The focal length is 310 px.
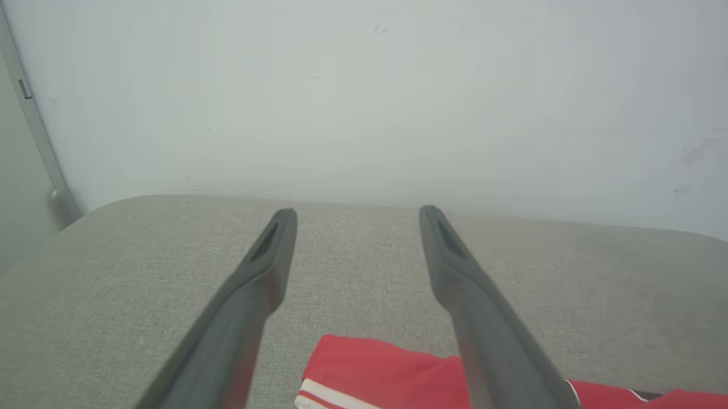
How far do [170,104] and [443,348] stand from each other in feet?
2.095

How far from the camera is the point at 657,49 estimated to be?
0.534 m

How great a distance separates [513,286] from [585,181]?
477 mm

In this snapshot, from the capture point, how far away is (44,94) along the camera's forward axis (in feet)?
1.950

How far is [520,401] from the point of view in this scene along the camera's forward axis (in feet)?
0.172

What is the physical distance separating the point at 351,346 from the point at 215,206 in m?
0.308

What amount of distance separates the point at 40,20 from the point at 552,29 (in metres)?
0.917

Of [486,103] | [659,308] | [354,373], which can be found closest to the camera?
[354,373]

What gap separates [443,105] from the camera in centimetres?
58.8

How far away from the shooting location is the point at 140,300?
293mm

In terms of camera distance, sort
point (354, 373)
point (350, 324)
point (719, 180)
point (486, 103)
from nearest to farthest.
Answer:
point (354, 373) < point (350, 324) < point (486, 103) < point (719, 180)

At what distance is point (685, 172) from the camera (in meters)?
0.652

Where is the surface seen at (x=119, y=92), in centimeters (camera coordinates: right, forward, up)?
(-47.4, 58.9, 21.7)

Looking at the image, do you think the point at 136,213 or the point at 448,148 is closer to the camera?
the point at 136,213

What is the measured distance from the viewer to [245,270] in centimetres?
7.9

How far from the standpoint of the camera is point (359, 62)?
553mm

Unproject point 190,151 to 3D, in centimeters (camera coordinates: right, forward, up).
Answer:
(-36.2, 64.8, 11.1)

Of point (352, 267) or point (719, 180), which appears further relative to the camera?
point (719, 180)

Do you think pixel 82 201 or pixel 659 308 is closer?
pixel 659 308

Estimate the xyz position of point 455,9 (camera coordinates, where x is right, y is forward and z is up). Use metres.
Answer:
(0.155, 0.509, 0.334)

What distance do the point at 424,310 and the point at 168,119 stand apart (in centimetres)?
60.9

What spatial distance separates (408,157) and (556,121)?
11.92 inches

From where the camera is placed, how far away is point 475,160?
25.27 inches
